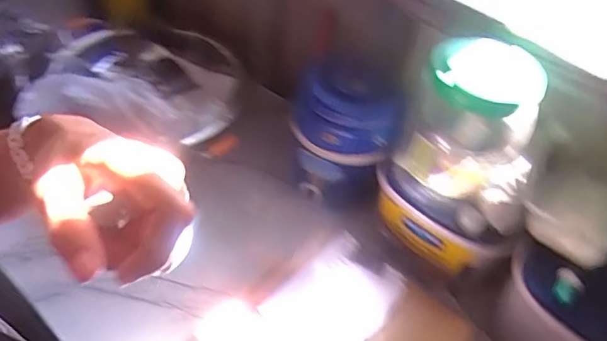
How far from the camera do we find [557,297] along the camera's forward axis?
600mm

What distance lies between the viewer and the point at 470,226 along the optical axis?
0.659 m

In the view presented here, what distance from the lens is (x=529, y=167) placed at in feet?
2.029

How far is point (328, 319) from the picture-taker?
67.4 cm

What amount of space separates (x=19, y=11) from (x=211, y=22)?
0.352 meters

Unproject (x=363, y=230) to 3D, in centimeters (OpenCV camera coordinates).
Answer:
(9.7, 9.7, 80.9)

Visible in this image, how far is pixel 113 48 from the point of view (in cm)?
100.0

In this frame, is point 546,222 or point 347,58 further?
point 347,58

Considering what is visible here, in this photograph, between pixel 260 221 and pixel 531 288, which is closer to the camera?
pixel 531 288

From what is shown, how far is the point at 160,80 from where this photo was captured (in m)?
0.968

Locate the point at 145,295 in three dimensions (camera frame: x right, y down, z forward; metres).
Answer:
(-0.236, 0.187, 0.748)

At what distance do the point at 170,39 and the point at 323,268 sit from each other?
606mm

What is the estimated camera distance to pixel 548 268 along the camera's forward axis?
2.042 feet

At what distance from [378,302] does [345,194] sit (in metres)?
0.241

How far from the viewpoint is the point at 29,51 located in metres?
0.896

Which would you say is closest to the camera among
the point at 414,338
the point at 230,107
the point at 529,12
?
the point at 414,338

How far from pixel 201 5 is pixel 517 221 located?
2.452ft

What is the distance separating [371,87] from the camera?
2.556 feet

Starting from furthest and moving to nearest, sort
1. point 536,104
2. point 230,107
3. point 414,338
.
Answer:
point 230,107 > point 414,338 > point 536,104

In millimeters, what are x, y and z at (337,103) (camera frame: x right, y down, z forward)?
(50, -99, 735)

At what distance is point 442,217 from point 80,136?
51.0cm

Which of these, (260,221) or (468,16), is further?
(260,221)

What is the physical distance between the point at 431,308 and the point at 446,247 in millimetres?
88
